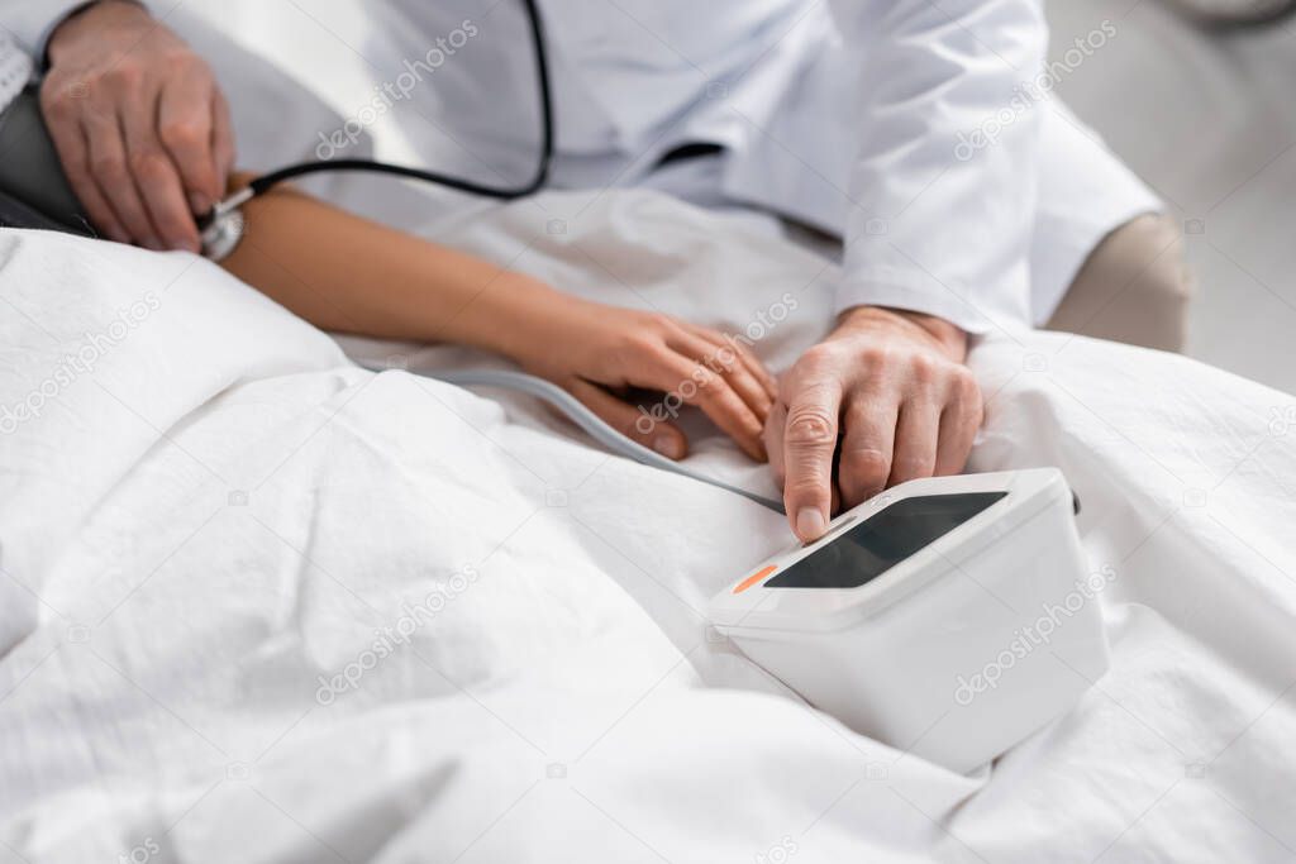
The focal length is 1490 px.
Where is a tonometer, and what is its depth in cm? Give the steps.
Position in the image: (932, 615)
Edges: (722, 631), (1095, 600)
Span in pixels = √((1095 - 722)² + (631 - 600)²) = 374 px
True span ≈ 17.0 cm
Depth = focal length × true span / span in pixels = 1490 × 17.0 / 374 = 67.7 cm
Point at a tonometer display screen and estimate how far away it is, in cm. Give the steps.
Position in the image: (884, 539)
Edges: (765, 586), (1006, 492)
Span in pixels = √((1006 - 765)² + (586 - 492)²) = 259 px
True span ≈ 12.2 cm
Depth = focal length × true span / span in pixels = 1490 × 12.2 / 259 = 70.2 cm
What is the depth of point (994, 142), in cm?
96.6
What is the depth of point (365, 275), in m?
0.941
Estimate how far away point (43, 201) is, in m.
0.904
